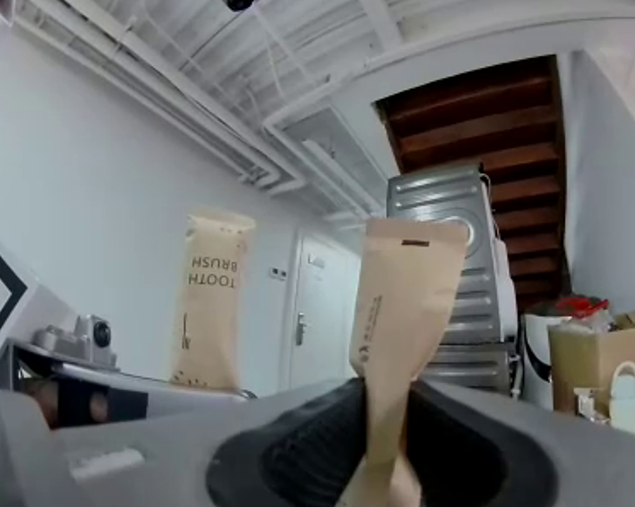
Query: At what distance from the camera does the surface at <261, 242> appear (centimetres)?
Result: Roughly 254.1 centimetres.
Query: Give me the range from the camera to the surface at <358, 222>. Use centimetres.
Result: Depth: 328.4 centimetres.
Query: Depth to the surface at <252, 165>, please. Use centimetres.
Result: Depth: 234.9 centimetres.
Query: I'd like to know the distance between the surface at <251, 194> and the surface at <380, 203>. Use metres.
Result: roughly 1.348 metres
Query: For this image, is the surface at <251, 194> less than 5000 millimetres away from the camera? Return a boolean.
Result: true
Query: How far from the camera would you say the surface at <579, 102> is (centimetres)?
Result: It's about 99.2 centimetres away.
